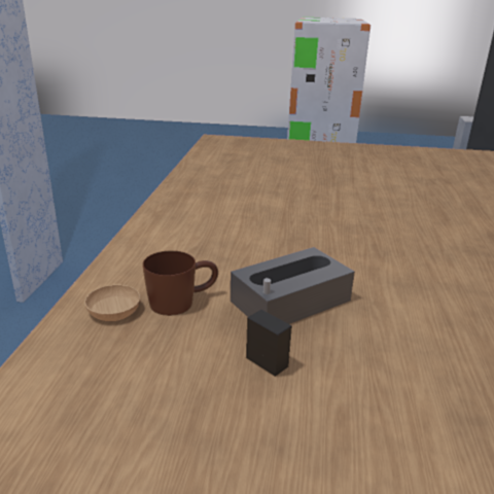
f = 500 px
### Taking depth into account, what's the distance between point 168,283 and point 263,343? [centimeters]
15.6

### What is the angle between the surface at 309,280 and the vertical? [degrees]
89

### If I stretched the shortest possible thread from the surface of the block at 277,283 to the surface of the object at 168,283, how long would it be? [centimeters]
2.1

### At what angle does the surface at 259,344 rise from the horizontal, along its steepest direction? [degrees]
90

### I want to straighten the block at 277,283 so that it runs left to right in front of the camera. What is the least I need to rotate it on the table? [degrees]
34

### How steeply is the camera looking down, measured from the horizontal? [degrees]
27

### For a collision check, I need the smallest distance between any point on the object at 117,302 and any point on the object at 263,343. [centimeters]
16.5

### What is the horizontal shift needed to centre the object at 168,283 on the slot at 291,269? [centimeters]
16.7

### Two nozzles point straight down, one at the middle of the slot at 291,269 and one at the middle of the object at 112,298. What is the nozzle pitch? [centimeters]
24.4

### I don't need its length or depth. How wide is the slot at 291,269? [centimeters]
3.5

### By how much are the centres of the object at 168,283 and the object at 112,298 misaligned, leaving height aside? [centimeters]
7.8

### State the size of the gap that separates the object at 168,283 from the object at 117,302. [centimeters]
1.0

